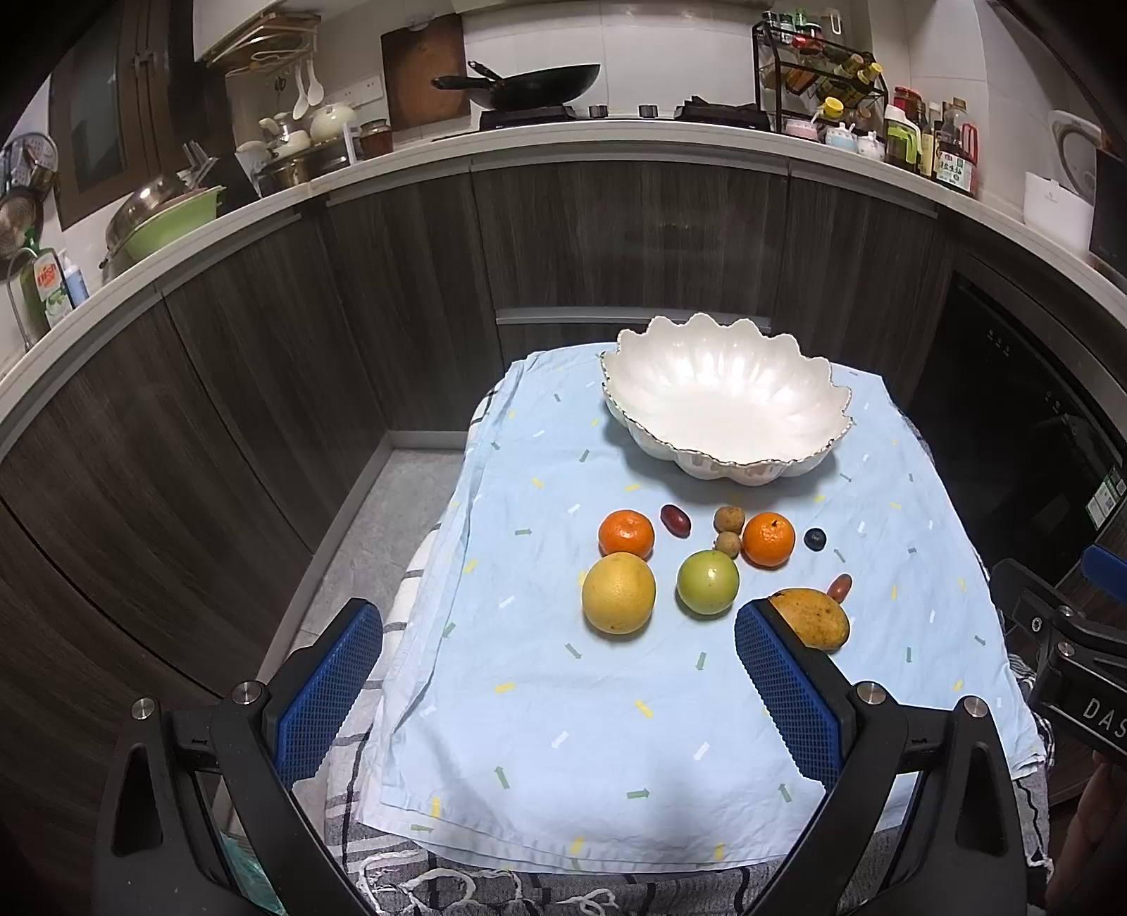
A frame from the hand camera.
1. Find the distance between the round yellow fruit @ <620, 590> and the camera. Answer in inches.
11.2 in
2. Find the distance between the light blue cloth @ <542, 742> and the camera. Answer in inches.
10.0 in
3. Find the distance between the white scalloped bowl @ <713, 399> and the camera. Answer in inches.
19.8 in
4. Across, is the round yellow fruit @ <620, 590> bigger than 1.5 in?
yes
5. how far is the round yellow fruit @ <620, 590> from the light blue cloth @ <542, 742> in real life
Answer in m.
0.119 m
